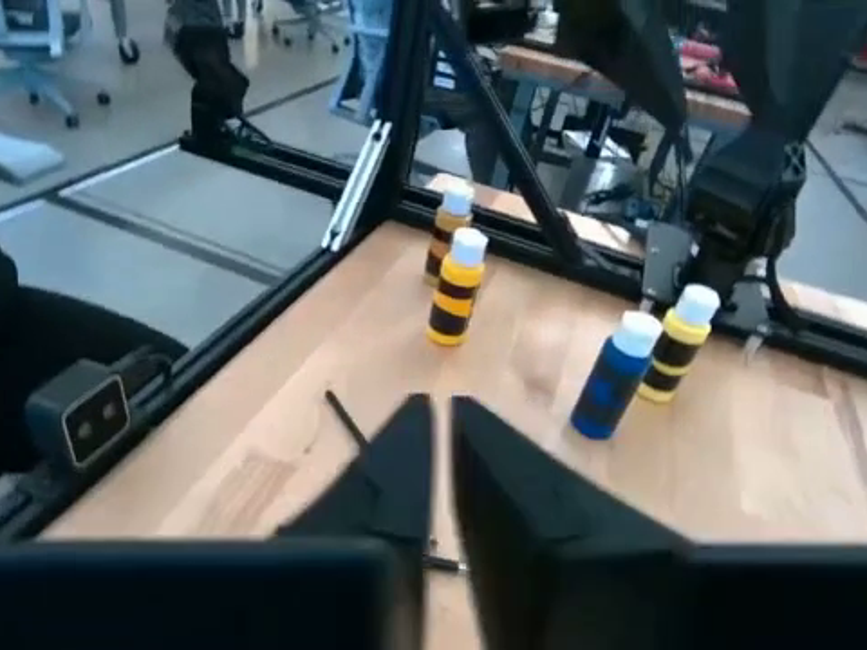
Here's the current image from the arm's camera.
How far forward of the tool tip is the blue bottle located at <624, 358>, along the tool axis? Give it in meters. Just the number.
0.269
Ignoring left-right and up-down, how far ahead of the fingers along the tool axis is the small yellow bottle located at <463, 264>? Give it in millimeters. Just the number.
349
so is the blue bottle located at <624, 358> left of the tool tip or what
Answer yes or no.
No.
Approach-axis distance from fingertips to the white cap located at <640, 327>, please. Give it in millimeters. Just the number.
271
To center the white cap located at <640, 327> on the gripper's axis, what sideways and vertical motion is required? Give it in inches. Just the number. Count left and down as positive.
[-6.1, 3.4]
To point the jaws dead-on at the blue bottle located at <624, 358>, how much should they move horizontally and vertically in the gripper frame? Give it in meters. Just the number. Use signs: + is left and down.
[-0.148, 0.109]
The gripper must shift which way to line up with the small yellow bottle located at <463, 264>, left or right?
right
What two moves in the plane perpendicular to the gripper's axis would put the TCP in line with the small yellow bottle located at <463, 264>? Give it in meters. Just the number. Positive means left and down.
[-0.045, 0.065]
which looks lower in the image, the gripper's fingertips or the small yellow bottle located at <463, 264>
The gripper's fingertips.
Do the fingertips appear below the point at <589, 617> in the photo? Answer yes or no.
No.
